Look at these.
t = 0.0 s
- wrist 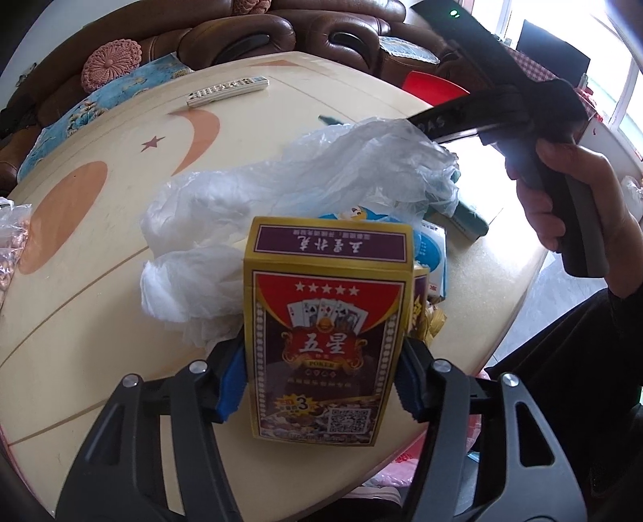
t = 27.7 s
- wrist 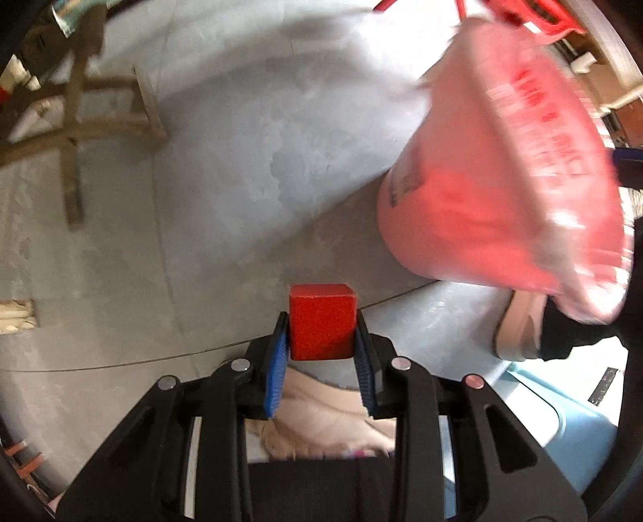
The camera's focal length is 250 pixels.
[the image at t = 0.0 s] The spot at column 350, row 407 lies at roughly 3.6 inches from the camera.
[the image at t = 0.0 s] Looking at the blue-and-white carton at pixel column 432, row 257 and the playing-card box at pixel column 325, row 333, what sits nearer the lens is the playing-card box.
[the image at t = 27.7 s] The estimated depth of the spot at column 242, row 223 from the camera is 12.2 inches.
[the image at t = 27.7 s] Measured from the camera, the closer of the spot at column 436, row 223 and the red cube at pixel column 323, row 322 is the red cube at pixel column 323, row 322.
